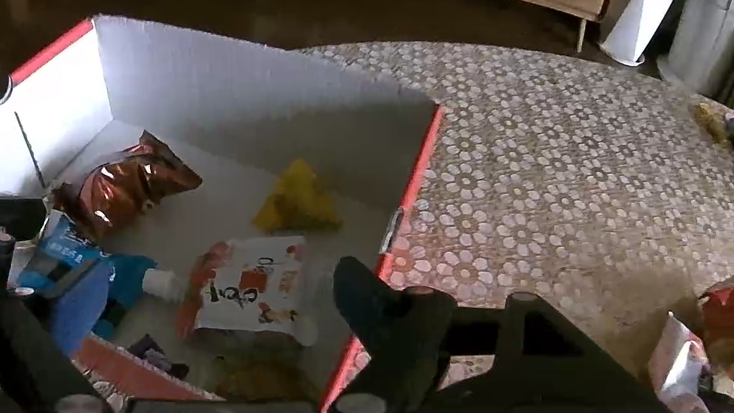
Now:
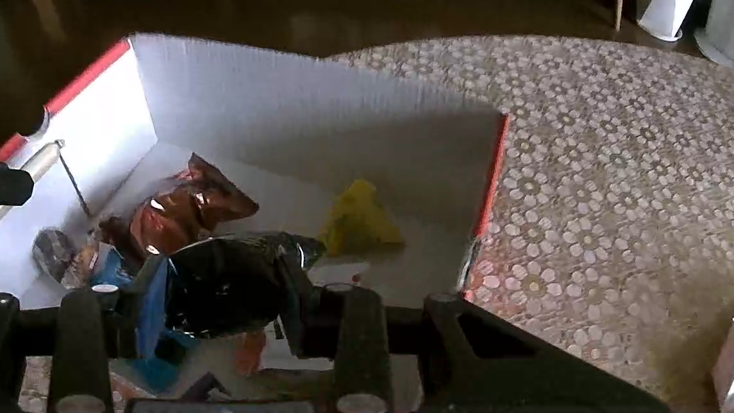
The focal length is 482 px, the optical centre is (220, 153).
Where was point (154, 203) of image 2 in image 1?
[105, 171]
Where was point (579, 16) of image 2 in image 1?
[541, 35]
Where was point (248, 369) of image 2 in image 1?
[184, 331]
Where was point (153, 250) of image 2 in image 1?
[101, 215]
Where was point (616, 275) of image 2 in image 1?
[549, 269]
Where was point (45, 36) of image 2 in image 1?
[11, 21]
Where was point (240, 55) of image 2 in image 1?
[194, 39]
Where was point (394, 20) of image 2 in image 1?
[356, 28]
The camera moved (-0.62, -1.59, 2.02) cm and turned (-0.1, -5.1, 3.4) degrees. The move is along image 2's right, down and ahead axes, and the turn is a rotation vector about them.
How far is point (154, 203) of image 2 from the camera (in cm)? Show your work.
Match in image 1: (105, 171)
Lens distortion: small
Corrected for the turn = (105, 171) rotated by (0.1, 5.1, -3.4) degrees = (151, 175)
Parallax in y = 175 - 203 = -28 px
Pixels from centre = 175 - 153 = 22 px
Depth = (focal length * move down - pixels from centre * move ahead) / parallax = (482 * (-1.59) - 22 * 2.02) / (-28) = (-766.38 - 44.44) / (-28) = -810.82 / (-28) = 29.0 cm
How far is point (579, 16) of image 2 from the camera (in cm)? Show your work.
Match in image 1: (541, 35)
Lens distortion: too large to triangulate
Depth by eye ~ 125.1 cm
